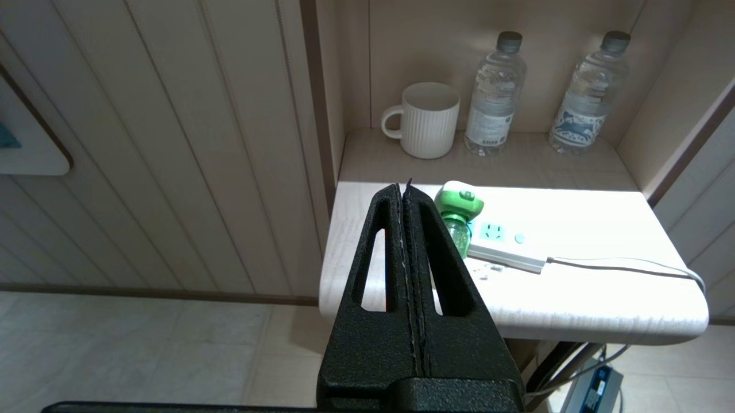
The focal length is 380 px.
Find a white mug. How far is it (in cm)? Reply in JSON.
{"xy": [426, 120], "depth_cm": 57.5}
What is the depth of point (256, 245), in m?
1.075
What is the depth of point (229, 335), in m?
1.242
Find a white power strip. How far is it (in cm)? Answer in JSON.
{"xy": [505, 243], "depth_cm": 47.7}
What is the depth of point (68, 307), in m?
1.385
